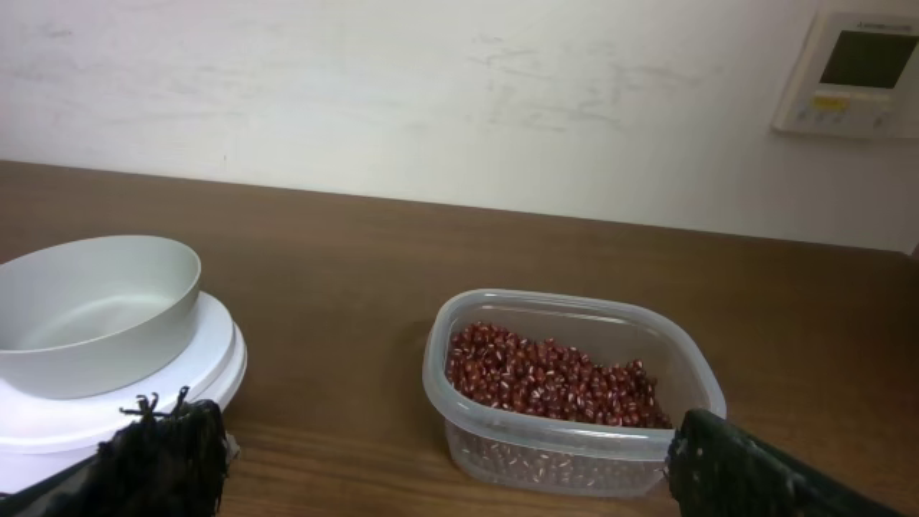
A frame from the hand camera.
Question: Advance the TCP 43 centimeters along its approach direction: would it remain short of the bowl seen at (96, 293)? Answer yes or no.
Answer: no

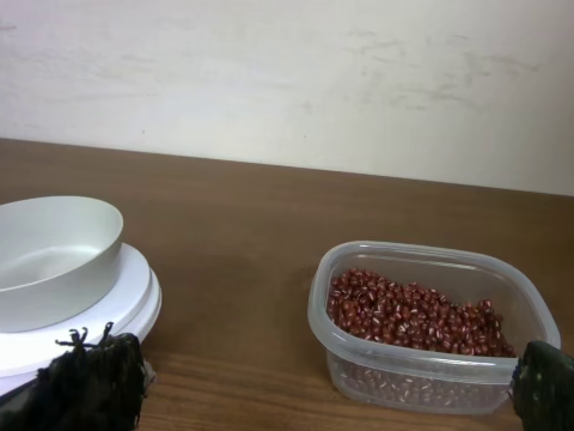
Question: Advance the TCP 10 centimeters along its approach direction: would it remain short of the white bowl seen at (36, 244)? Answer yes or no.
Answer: yes

